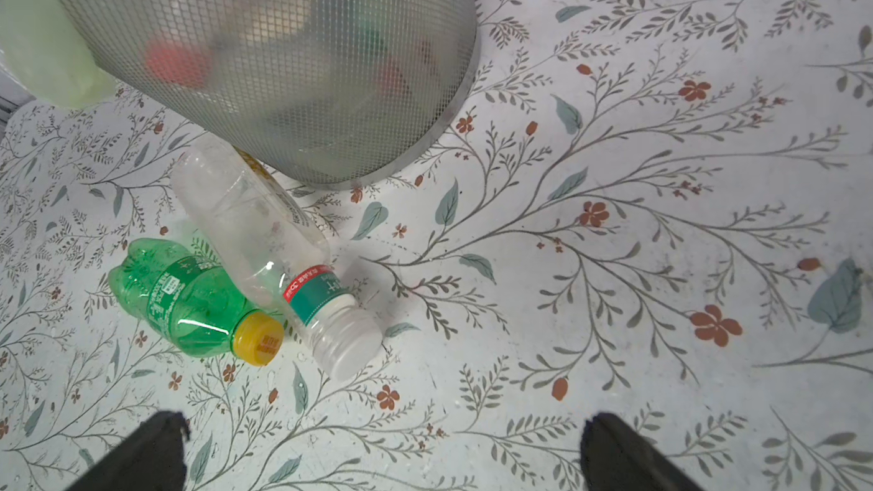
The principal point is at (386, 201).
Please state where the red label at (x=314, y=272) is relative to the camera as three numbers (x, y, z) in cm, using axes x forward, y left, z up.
26.7, 4.7, -4.4

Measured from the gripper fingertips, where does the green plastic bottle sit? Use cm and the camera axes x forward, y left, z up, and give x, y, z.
19.7, 14.8, -0.8

